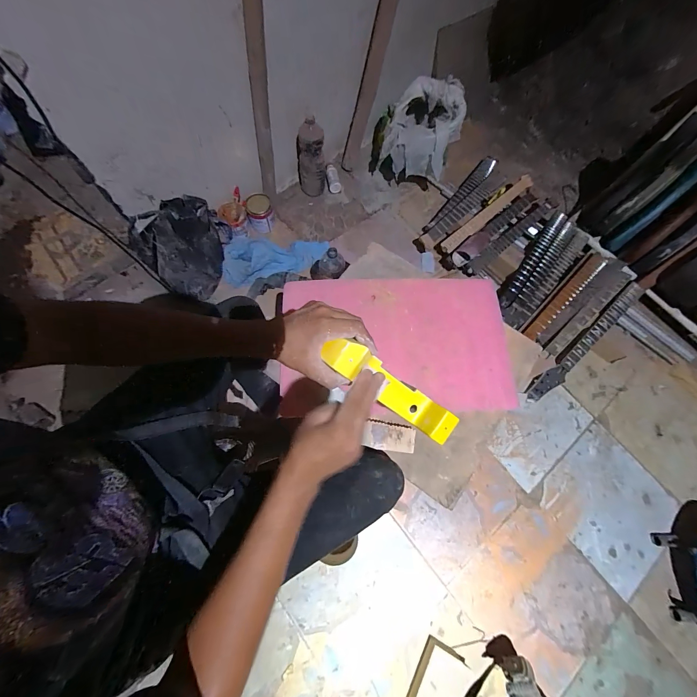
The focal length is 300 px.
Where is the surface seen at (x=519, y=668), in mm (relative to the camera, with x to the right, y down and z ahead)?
(432, 810, 768)

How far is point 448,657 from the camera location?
0.862m

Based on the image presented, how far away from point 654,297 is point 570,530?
93.1 cm

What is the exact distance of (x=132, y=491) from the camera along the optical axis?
366mm

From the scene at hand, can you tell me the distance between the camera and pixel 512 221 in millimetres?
1267

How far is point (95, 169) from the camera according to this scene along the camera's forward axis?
84.9cm

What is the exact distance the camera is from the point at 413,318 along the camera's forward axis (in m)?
0.742

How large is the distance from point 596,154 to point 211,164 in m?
1.691

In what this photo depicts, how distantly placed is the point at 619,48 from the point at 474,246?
37.44 inches

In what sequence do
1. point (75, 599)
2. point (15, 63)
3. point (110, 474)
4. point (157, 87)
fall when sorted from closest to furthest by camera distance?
1. point (75, 599)
2. point (110, 474)
3. point (15, 63)
4. point (157, 87)

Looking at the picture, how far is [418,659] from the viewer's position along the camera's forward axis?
2.827 feet

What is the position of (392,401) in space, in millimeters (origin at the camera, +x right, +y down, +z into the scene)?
(60, 73, 417)

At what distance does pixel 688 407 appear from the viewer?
1135 mm

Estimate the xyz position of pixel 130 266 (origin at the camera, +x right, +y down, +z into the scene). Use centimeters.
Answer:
(-85.4, -32.3, 118.9)

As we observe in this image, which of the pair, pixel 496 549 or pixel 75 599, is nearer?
pixel 75 599

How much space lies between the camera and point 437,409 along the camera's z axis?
1.353 ft

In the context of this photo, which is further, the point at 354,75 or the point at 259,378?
the point at 354,75

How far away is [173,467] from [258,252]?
87.0 cm

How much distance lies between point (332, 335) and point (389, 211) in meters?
1.152

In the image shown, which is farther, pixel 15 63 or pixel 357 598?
pixel 357 598

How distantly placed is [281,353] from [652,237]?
58.47 inches

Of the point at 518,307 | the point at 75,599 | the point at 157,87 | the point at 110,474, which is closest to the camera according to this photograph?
the point at 75,599

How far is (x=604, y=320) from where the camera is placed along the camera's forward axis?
1.144 m
